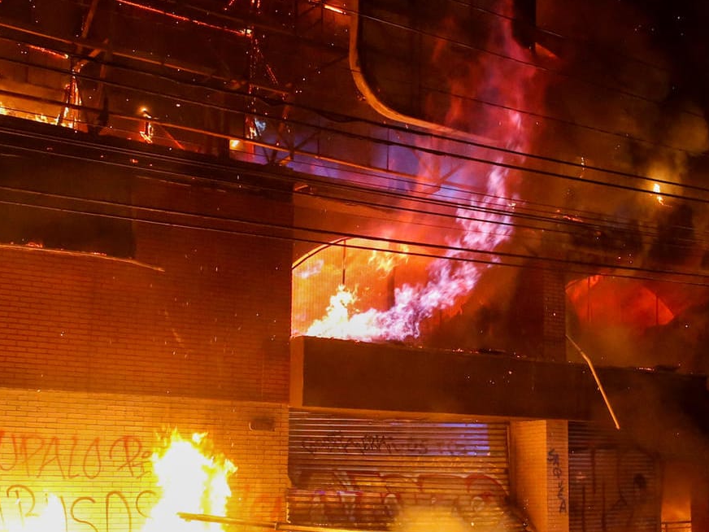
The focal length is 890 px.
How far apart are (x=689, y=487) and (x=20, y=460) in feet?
42.1

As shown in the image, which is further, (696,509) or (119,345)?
(696,509)

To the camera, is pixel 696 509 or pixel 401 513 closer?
pixel 401 513

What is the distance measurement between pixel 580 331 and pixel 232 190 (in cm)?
857

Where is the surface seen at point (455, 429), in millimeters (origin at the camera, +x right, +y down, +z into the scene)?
(1798, 2910, 15528)

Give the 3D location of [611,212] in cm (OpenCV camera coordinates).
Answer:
(536, -112, 1804)

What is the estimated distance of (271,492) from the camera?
43.5ft

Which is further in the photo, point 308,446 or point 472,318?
point 472,318

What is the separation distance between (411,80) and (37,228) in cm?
600

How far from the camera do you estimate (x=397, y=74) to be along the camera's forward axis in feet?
47.0

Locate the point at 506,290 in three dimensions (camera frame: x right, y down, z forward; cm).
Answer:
(298, 48, 1708)

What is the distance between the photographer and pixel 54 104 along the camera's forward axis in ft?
41.5

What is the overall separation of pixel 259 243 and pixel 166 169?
1728 millimetres

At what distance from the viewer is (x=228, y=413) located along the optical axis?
13.2 metres

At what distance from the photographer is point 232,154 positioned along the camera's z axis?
50.7ft

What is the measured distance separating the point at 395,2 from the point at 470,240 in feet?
16.6

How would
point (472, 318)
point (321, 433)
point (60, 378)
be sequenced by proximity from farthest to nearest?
point (472, 318) → point (321, 433) → point (60, 378)

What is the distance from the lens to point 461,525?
1483 centimetres

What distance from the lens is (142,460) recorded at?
12475 mm

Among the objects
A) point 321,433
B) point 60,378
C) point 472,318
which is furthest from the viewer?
point 472,318

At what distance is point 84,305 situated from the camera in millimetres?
12566

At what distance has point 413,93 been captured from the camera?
14471 mm

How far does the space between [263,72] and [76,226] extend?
17.4 feet
